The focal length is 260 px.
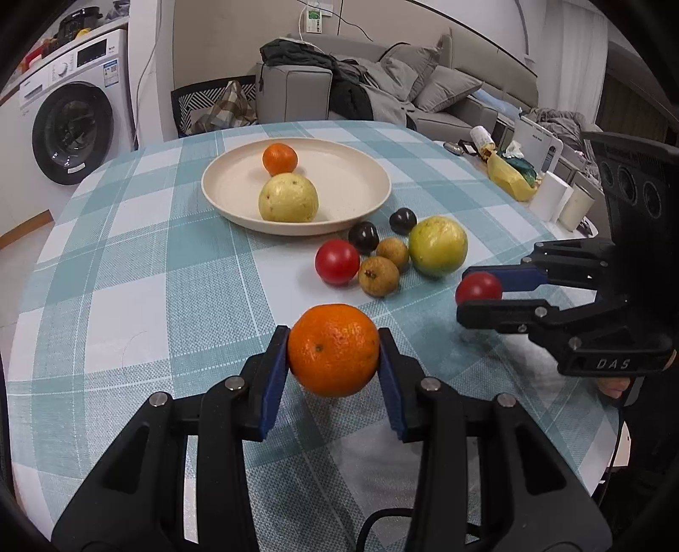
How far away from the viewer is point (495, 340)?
16.7cm

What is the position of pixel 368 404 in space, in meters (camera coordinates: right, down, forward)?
(0.020, 0.077, 0.130)

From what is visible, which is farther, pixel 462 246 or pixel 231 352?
pixel 462 246

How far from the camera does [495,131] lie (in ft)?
4.63

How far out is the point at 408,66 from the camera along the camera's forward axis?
1186mm

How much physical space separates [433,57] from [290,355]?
1803mm

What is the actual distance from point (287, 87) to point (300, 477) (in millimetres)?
1074

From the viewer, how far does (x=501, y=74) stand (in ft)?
5.92

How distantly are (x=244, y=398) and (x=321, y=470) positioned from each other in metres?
0.07

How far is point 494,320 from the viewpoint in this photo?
0.12 metres

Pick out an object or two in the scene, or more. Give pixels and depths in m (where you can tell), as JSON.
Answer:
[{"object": "table", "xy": [127, 297], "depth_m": 0.151}, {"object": "washing machine", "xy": [71, 132]}, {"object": "yellow bag", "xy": [509, 176], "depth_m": 0.576}, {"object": "yellow guava", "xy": [287, 198], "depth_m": 0.179}, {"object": "green guava", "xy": [438, 246], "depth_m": 0.180}, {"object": "cream plate", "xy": [339, 170], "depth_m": 0.309}]

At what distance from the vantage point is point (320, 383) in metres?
0.09

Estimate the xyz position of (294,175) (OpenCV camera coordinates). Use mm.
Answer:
(-29, -68, 188)

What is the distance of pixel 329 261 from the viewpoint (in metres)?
0.17

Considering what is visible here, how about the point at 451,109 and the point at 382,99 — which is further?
the point at 451,109

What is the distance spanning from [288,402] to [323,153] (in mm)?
297

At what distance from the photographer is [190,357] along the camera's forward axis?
0.436 ft

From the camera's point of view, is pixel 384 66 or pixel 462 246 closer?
pixel 462 246
